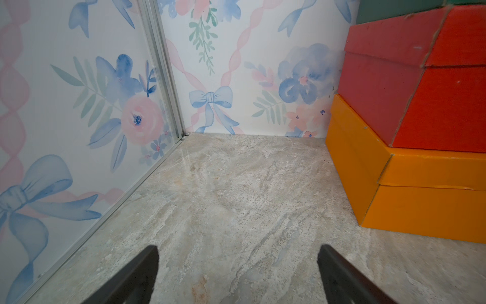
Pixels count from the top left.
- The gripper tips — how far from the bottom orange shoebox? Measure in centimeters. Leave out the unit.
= 23.0
